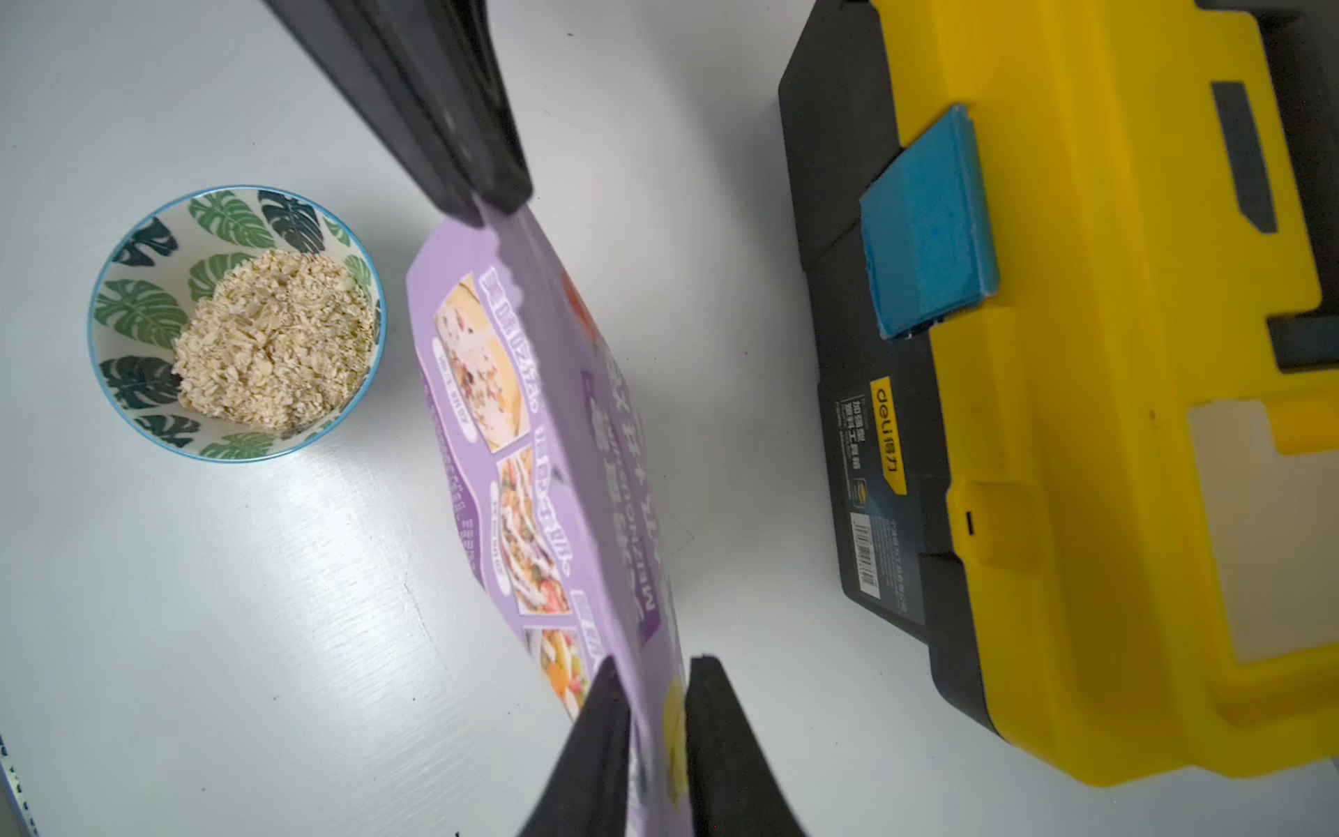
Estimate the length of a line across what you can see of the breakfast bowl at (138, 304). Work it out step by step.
Real size ≈ 12.3 cm
Edge pixels: (228, 187), (245, 461)
Size in the image = sqrt((245 - 228)^2 + (461 - 187)^2) = 275 px
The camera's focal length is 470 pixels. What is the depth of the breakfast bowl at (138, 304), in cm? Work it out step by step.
Distance = focal length * real size / size in the image = 470 * 12.3 / 275 = 21.0 cm
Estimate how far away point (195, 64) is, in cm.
27.7
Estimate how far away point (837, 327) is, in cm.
27.7
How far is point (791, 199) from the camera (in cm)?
32.5
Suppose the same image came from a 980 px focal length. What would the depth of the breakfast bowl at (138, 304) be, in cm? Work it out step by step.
Distance = focal length * real size / size in the image = 980 * 12.3 / 275 = 43.8 cm
